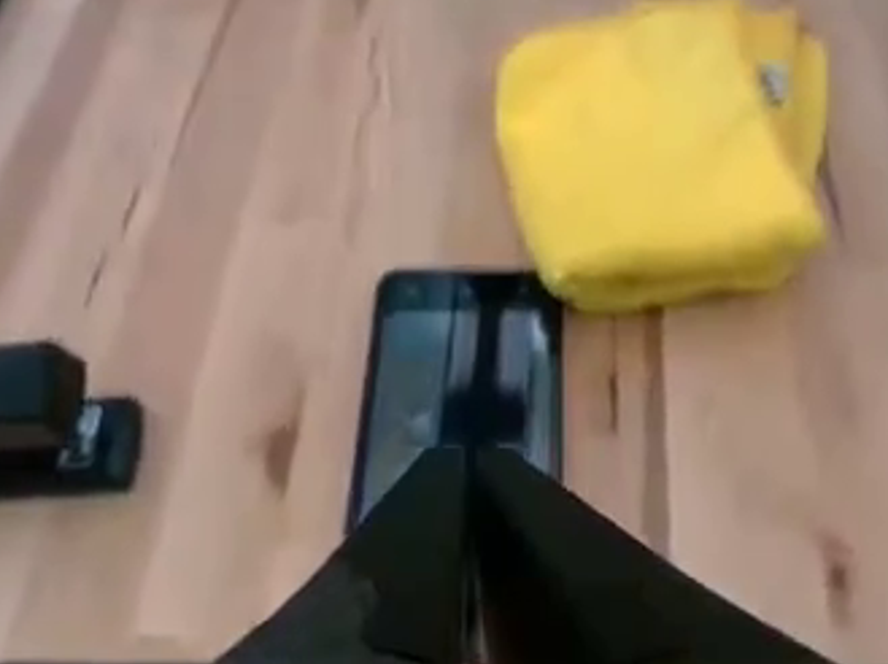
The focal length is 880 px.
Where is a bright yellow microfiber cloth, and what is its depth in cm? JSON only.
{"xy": [659, 101], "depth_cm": 34.1}
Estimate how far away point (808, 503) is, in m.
0.287
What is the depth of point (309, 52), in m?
0.446
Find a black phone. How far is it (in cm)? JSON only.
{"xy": [462, 379], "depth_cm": 32.6}
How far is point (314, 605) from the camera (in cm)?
6.6
